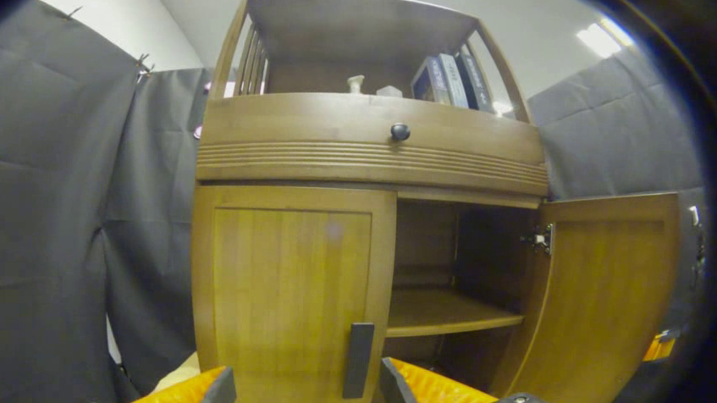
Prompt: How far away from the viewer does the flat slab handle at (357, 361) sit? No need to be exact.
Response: 31 centimetres

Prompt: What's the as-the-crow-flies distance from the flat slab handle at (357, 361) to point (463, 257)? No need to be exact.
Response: 50 centimetres

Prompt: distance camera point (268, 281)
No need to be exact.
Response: 34 centimetres

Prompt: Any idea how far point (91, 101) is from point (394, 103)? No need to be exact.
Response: 111 centimetres

